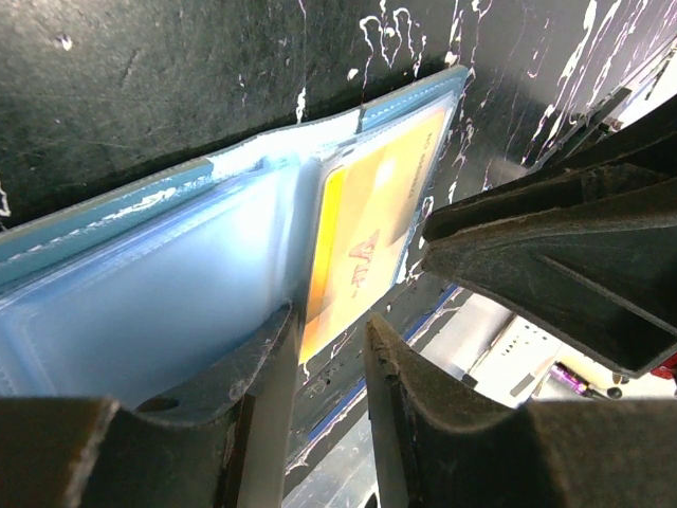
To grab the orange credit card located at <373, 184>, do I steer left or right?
right
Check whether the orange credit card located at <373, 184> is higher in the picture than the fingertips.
yes
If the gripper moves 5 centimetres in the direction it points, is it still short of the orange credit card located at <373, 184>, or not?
no
